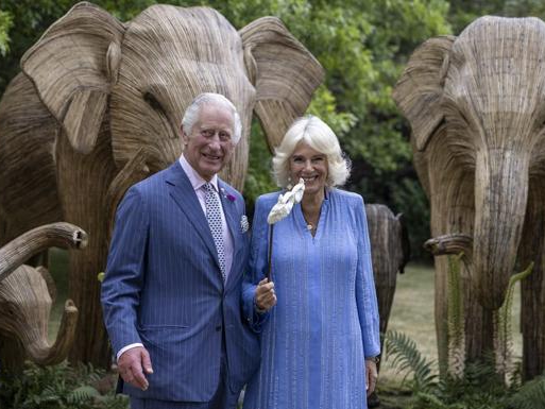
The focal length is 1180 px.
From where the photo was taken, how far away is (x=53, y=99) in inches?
275

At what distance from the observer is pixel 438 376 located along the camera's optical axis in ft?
24.7

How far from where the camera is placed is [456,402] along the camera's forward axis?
7062 millimetres

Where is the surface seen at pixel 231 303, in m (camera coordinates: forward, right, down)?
(4.57, -0.16, 0.38)

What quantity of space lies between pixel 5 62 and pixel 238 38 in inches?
195

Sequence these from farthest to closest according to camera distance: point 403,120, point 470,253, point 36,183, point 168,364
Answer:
point 403,120, point 36,183, point 470,253, point 168,364

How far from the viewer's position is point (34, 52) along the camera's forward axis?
6.98m

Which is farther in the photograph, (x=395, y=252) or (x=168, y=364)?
(x=395, y=252)

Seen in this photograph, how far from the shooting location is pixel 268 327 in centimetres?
467

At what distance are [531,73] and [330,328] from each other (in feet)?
9.95

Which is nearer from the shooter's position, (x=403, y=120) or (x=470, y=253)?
(x=470, y=253)

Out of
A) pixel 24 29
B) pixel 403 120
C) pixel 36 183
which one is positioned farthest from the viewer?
pixel 403 120

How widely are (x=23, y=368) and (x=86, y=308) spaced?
0.65 metres

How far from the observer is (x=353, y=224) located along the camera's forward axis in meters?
4.81

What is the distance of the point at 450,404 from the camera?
23.2 feet

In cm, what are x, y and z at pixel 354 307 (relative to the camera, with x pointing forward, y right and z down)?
(475, 33, 42)

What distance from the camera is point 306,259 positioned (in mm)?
4639

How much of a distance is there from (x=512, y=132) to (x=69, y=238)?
8.70 feet

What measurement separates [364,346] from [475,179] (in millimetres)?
2328

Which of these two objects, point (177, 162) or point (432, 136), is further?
point (432, 136)

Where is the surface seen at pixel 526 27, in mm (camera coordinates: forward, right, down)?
(7229, 1564, -1093)

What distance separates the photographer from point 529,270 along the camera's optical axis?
23.7 ft

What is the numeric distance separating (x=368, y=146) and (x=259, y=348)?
493 inches
